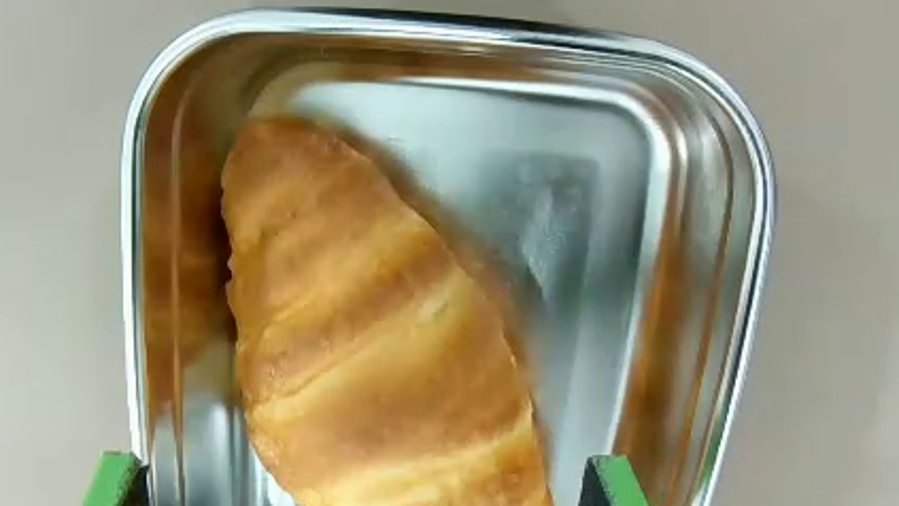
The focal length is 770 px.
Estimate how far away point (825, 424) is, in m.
0.187
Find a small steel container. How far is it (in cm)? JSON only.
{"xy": [596, 156], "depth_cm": 17.9}
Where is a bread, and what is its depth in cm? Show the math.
Location: (379, 368)
Opposite edges: (243, 396), (508, 343)
Size in the image = √((508 − 243)² + (396 − 343)²) = 270 px
Physical size ≈ 6.2 cm
Distance from the camera = focal length × physical size ÷ size in the image = 770 × 6.2 ÷ 270 = 17.7 cm
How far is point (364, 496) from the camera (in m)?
0.166
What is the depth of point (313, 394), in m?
0.164
